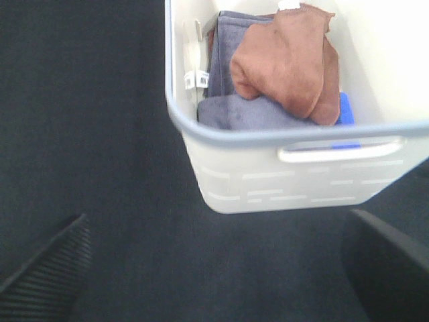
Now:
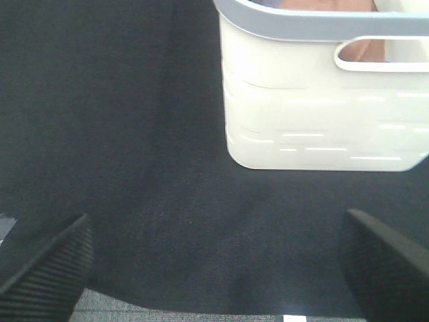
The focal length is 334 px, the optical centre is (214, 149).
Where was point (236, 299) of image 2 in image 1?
out of view
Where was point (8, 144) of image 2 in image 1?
out of view
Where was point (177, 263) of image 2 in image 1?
out of view
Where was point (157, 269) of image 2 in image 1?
out of view
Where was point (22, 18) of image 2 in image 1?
out of view
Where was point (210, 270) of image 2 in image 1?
out of view
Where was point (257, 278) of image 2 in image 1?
out of view
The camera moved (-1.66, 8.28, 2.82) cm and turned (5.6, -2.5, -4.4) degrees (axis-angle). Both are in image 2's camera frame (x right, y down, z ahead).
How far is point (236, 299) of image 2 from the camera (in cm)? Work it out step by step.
Match in image 1: out of view, so can't triangulate
Depth ≈ 24.9 cm
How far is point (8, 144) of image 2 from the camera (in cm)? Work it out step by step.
Match in image 1: out of view, so can't triangulate
Depth ≈ 32.0 cm
